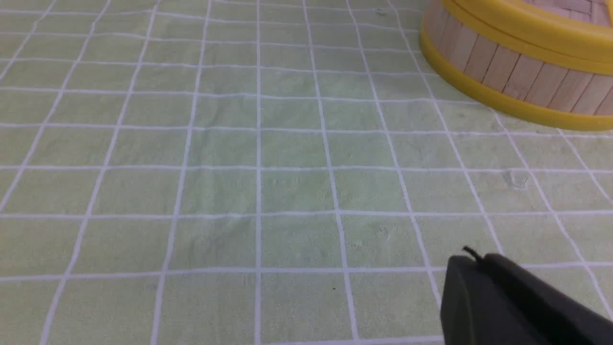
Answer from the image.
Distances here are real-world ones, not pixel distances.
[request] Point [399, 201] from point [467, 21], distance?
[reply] roughly 16.6 centimetres
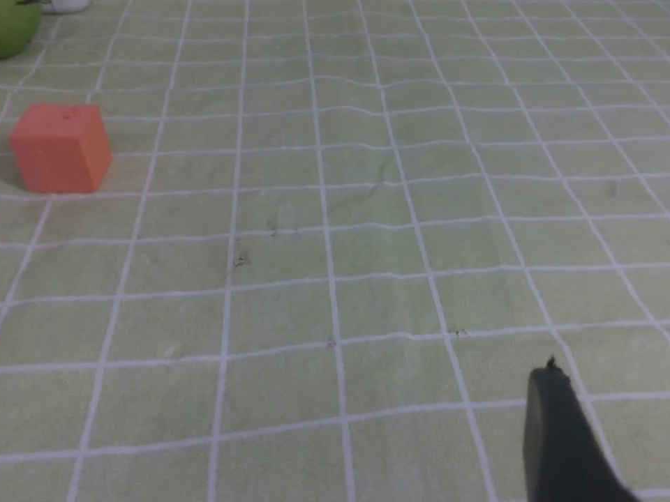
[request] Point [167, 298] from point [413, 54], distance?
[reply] roughly 29.7 centimetres
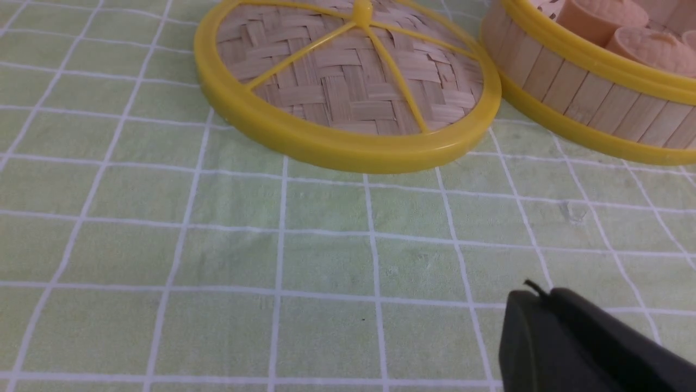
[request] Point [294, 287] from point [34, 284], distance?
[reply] roughly 11.1 centimetres
